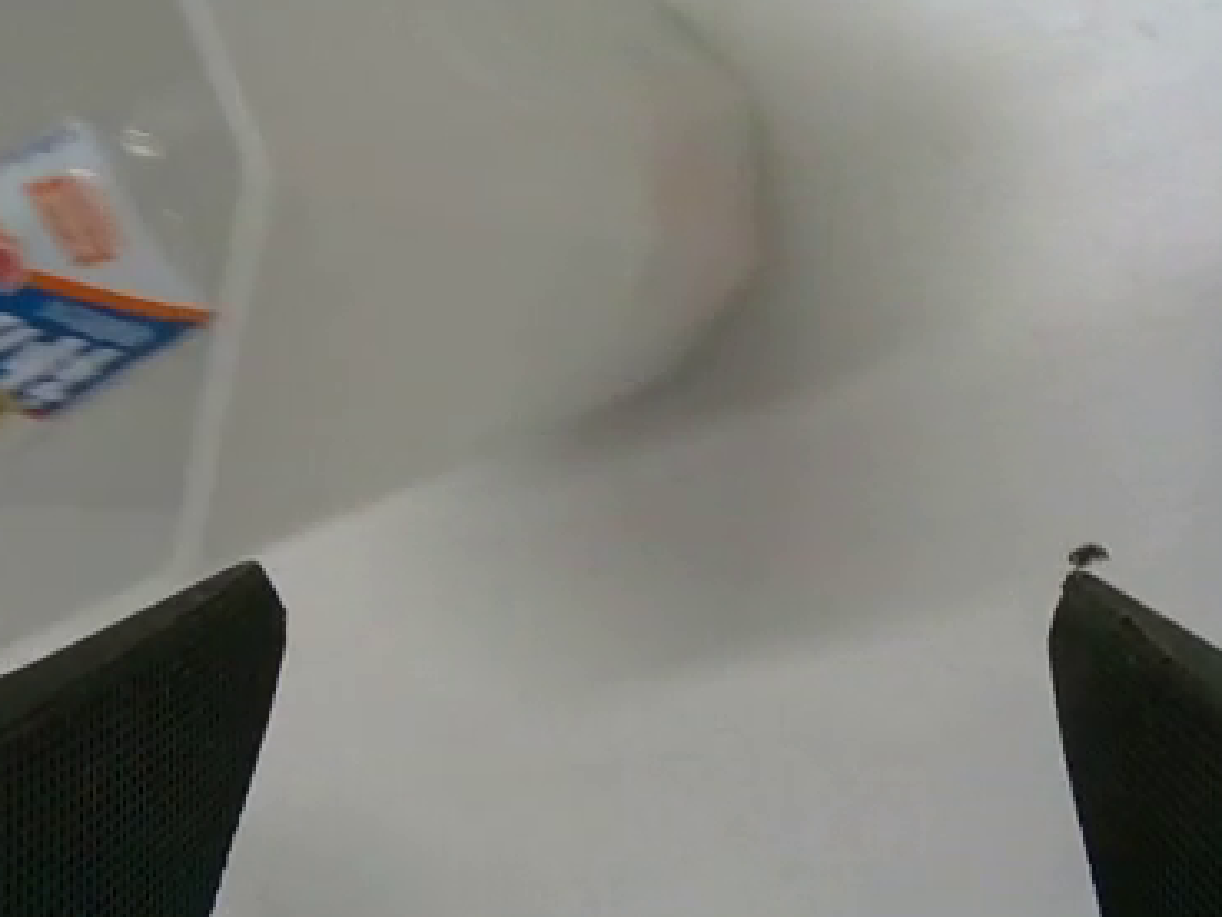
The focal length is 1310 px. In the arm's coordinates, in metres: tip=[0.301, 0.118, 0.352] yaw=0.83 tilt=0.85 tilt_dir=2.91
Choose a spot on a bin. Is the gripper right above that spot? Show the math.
Bin: at (416, 204)
Where the gripper would land: (1187, 359)
Offset right in the image ≈ -0.128 m
Offset up in the image ≈ 0.047 m
Image right, in the arm's axes = (cos(yaw), sin(yaw)) = (cos(0.83), sin(0.83)) = (0.675, 0.738)
Image up, in the arm's axes = (-sin(yaw), cos(yaw)) = (-0.738, 0.675)
Move = offset right × image right + offset up × image up = -0.128 × (0.675, 0.738) + 0.047 × (-0.738, 0.675) = (-0.121, -0.063) m
Goal = tip + move = (0.301, 0.118) + (-0.121, -0.063) = (0.180, 0.055) m
Distance to move = √((-0.121)² + (-0.063)²) = 0.136 m
Lined up (within 0.02 m)? 0.136 ≥ 0.02, so no
